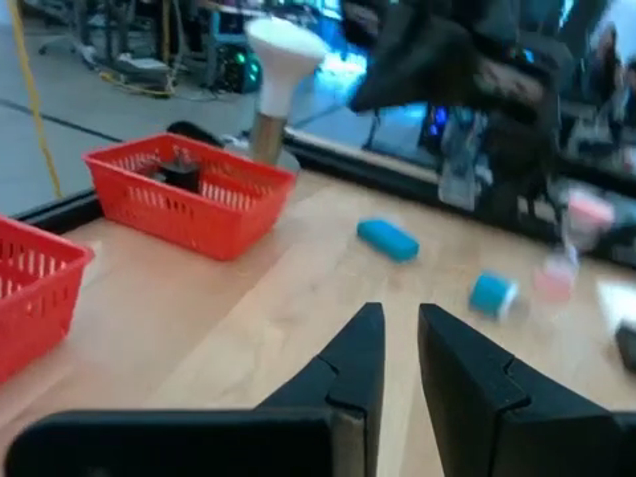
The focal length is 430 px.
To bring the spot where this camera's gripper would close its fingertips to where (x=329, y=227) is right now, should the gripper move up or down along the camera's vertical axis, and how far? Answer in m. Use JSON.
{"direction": "up", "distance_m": 0.032}

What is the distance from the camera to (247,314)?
0.31 m

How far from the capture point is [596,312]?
1.352 feet

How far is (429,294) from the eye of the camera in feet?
1.25

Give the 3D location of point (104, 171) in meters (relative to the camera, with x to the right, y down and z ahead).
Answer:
(-0.168, -0.053, 0.357)

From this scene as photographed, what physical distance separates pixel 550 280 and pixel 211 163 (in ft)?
1.21

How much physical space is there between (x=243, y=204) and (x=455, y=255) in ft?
0.77

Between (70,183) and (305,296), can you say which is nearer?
(305,296)

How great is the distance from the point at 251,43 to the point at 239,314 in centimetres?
30.4

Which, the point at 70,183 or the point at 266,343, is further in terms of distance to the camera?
the point at 70,183

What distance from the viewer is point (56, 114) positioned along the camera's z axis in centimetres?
300.3

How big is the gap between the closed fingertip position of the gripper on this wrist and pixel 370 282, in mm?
276

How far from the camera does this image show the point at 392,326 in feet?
1.09

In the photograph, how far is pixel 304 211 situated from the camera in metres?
0.49

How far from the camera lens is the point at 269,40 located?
0.45 m

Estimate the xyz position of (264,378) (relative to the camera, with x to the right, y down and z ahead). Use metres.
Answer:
(-0.032, 0.085, 0.265)

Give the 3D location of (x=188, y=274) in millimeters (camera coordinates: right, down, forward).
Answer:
(-99, 28, 343)

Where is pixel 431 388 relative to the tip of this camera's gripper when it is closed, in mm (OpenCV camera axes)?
(4, 12, -18)

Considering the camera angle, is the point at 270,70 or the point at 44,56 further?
the point at 44,56

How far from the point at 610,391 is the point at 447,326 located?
1.021 ft

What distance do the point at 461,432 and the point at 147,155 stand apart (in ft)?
1.36

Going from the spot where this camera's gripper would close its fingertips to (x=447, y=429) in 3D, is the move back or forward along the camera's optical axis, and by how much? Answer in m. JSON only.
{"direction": "back", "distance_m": 0.028}

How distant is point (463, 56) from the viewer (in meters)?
0.26

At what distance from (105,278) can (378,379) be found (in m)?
0.30

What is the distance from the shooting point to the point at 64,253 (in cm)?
25.3

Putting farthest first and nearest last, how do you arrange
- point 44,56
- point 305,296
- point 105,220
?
point 44,56 > point 105,220 > point 305,296

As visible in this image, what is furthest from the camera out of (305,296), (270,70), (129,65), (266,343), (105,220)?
(129,65)
